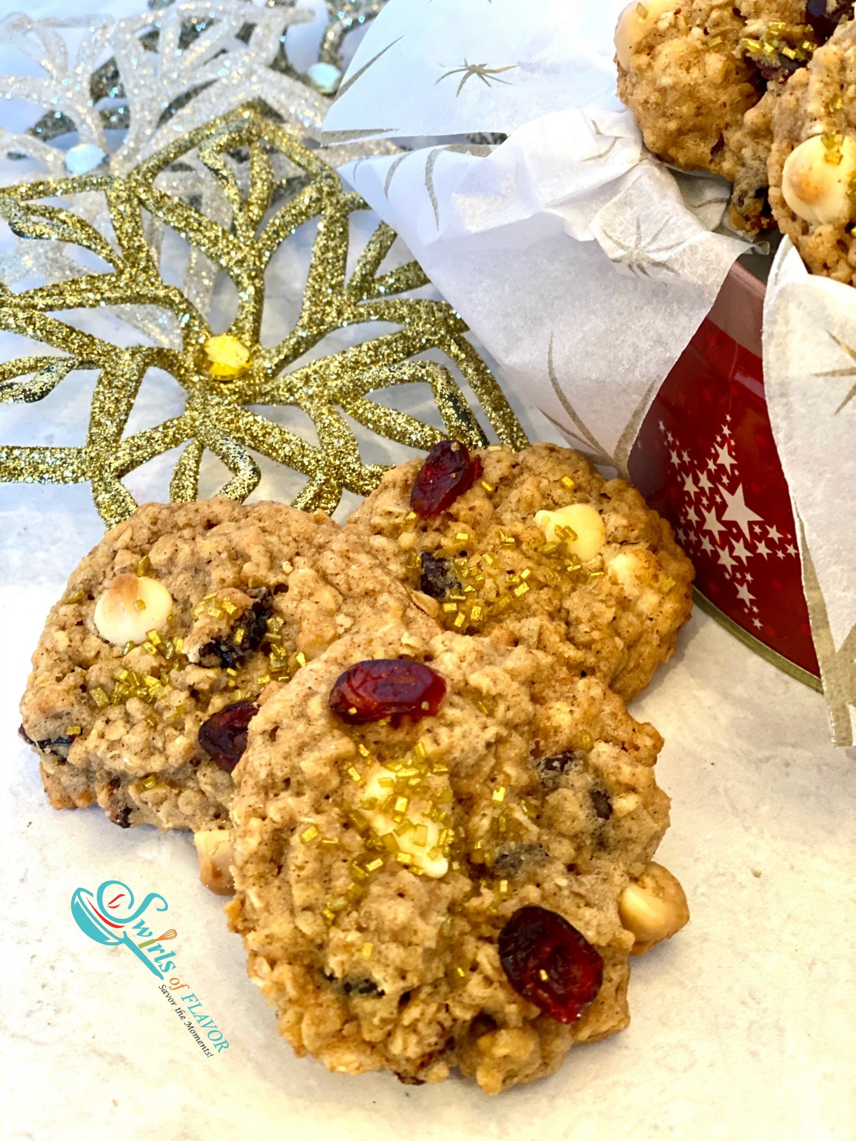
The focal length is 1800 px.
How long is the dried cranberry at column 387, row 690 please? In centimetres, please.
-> 1.7 centimetres
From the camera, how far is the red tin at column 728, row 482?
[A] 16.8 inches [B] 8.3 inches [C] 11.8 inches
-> C
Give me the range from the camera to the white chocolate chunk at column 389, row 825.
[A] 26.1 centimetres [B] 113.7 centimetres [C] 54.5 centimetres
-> A
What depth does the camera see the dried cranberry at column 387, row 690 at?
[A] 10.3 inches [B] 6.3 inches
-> A
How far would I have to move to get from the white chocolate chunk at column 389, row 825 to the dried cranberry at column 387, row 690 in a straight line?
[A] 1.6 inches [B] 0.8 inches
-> B
